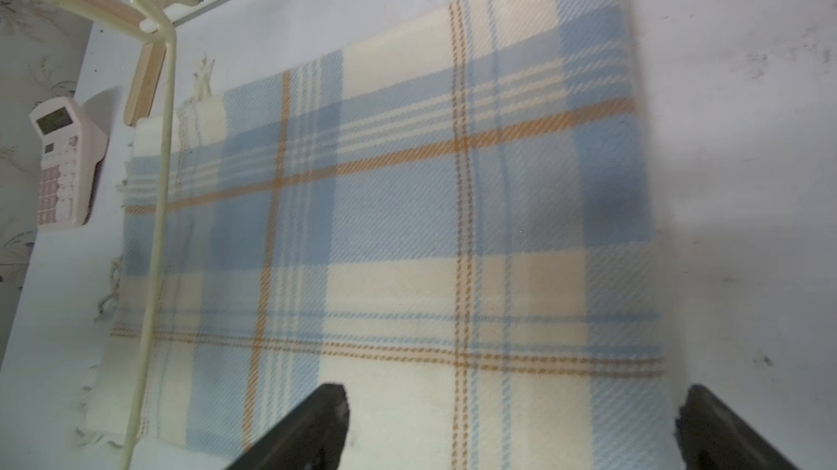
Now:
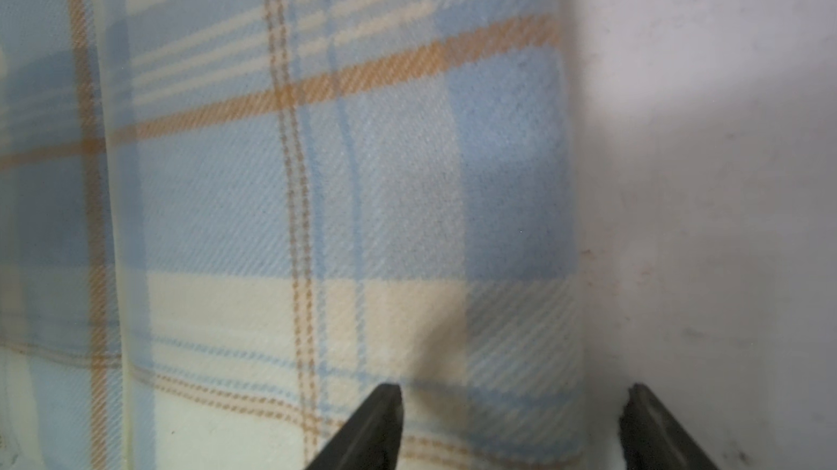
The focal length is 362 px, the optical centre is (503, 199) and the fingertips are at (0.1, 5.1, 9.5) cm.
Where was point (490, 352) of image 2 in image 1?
[603, 289]
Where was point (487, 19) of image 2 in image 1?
[600, 99]
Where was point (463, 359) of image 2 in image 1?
[583, 297]
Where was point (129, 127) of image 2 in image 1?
[330, 167]
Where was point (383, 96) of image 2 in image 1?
[532, 141]
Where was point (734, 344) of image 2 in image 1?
[756, 284]
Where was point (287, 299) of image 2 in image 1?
[452, 271]
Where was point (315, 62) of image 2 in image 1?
[486, 123]
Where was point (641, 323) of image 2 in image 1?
[695, 274]
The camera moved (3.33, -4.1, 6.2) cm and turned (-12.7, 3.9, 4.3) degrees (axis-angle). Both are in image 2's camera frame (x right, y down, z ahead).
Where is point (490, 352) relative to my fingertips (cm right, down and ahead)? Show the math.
Same point in image 1: (603, 289)
Lens distortion: small
Without the rotation = (603, 289) rotated by (12.7, -3.9, -4.3) degrees = (578, 200)
Parallax in y = 200 - 352 = -152 px
Pixels from centre = 200 - 199 = 1 px
Depth = (focal length * move down - pixels from centre * move ahead) / parallax = (362 * (-4.1) - 1 * 6.2) / (-152) = (-1484.2 - 6.2) / (-152) = -1490.4 / (-152) = 9.8 cm
Right of the camera: about -0.3 cm
Down from the camera: about 3.9 cm
From the fingertips = (right, down, depth) - fingertips = (-0.3, 3.9, 9.8) - (0.1, 5.1, 9.5) = (-0.4, -1.2, 0.3) cm
Between the fingers? maybe
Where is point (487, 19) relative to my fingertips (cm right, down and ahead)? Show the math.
Same point in image 1: (600, 99)
Lens distortion: small
Without the rotation = (600, 99) rotated by (12.7, -3.9, -4.3) degrees = (570, 1)
Parallax in x = 570 - 487 = 83 px
Pixels from centre = 570 - 503 = 67 px
Depth = (focal length * move right - pixels from centre * move ahead) / parallax = (362 * 3.33 - 67 * 6.2) / 83 = (1205.46 - 415.4) / 83 = 790.06 / 83 = 9.5 cm
Right of the camera: about -0.4 cm
Down from the camera: about -4.5 cm
From the fingertips = (right, down, depth) - fingertips = (-0.4, -4.5, 9.5) - (0.1, 5.1, 9.5) = (-0.5, -9.6, 0.0) cm
Between the fingers? no
